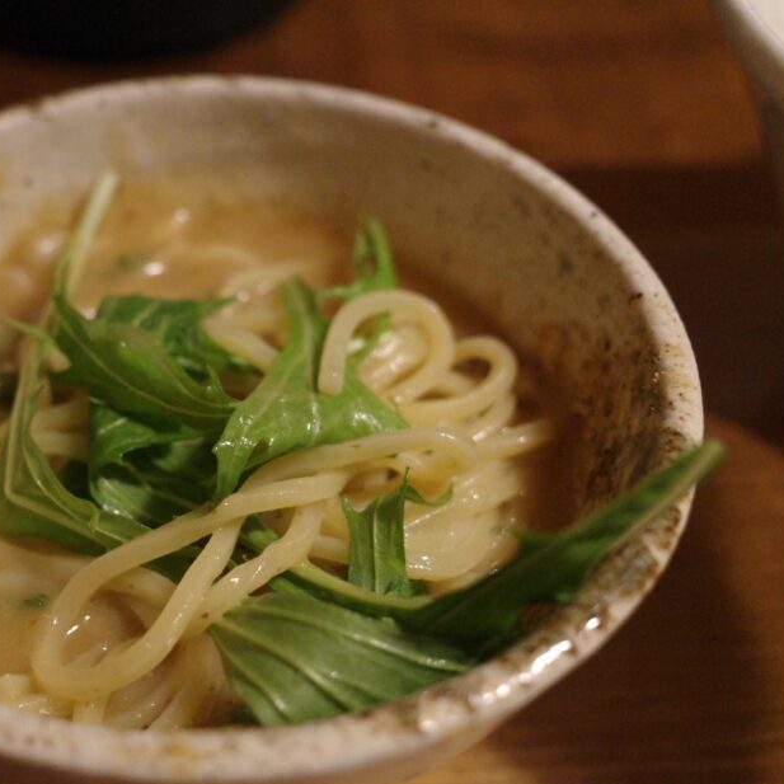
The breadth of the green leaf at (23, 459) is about 2 centimeters.
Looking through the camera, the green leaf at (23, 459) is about 20 centimeters away.
